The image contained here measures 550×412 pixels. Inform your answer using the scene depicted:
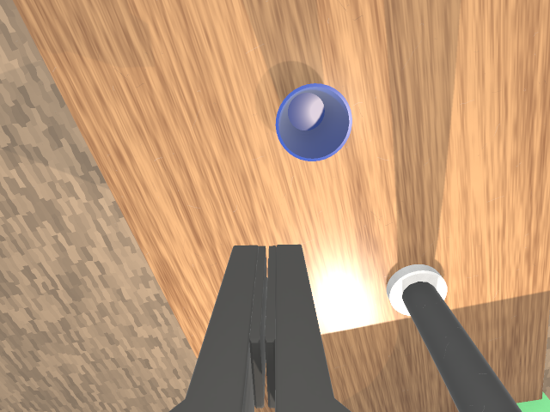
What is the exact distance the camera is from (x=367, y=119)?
41.0cm

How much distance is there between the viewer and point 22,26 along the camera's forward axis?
1.150 meters

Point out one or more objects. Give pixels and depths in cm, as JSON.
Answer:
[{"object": "cup", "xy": [314, 122], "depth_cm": 40.9}]

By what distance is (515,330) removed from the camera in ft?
1.799

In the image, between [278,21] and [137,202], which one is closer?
[278,21]

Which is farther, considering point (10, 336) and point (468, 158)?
point (10, 336)

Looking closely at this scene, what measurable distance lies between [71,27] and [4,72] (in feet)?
3.941

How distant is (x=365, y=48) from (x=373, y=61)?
18mm

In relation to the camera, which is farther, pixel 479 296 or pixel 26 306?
pixel 26 306

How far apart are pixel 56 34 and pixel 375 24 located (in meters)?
0.380

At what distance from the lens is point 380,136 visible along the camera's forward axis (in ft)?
1.373

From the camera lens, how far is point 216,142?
1.394ft

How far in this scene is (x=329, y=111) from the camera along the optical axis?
37.9 centimetres

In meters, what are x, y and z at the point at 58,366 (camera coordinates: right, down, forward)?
(-1.275, 0.945, 1.851)

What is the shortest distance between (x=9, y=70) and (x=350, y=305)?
59.19 inches

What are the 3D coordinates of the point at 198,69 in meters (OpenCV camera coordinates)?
(-0.094, -0.169, 0.390)

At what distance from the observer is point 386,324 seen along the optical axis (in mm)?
547

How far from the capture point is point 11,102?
1258 mm
